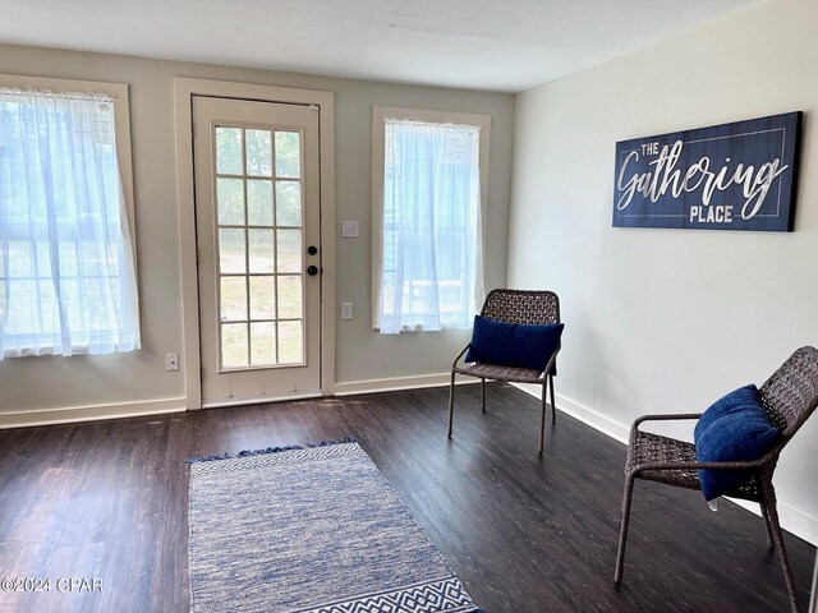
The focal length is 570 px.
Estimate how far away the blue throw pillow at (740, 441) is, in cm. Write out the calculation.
Endpoints: (698, 473), (780, 431)
Physical size ≈ 30.7 cm
Size in pixels = √((780 - 698)² + (473 - 431)²) = 92 px
Depth = focal length × physical size / size in pixels = 570 × 30.7 / 92 = 190.2 cm
